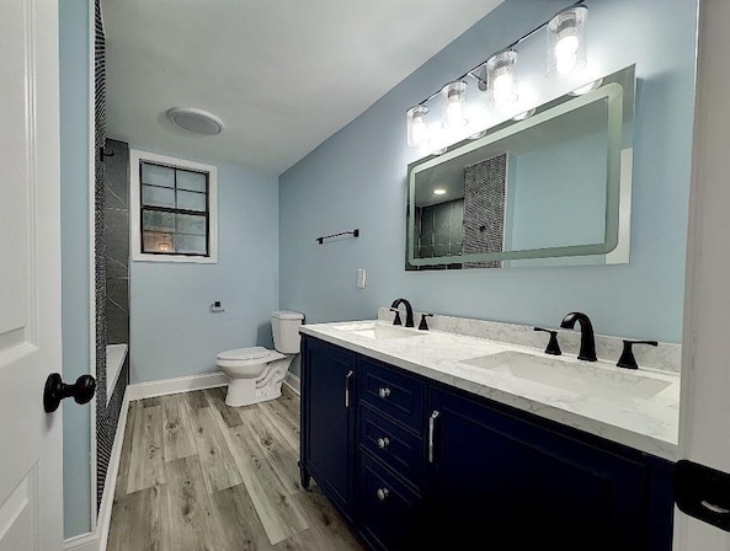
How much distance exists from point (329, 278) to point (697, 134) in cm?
246

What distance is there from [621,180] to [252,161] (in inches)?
121

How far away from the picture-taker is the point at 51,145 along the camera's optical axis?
1.96ft

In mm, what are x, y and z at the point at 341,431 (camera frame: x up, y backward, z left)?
(-695, -1421, 105)

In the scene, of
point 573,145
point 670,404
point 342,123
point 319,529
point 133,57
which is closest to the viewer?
point 670,404

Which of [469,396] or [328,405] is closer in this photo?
[469,396]

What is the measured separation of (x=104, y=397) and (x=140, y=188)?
7.41ft

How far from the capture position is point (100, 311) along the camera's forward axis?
143cm

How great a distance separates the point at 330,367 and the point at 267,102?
6.07 feet

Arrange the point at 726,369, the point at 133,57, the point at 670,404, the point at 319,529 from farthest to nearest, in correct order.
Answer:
the point at 133,57 → the point at 319,529 → the point at 670,404 → the point at 726,369

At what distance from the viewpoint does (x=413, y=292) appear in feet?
6.22

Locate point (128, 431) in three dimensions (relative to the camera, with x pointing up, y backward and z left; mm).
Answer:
(-1140, -2308, 1729)

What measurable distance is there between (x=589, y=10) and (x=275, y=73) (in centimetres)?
154

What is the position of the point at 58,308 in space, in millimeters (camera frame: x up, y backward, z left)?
(-65, -631, 609)

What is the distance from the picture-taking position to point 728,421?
339mm

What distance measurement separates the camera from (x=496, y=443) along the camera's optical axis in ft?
2.66

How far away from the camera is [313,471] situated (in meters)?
1.63

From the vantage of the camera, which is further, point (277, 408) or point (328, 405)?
point (277, 408)

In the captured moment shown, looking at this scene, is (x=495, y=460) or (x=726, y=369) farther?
(x=495, y=460)

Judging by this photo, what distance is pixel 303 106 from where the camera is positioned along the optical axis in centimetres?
228

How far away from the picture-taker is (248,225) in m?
3.51

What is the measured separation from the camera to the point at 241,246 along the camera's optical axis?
3475mm

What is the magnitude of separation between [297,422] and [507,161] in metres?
2.28
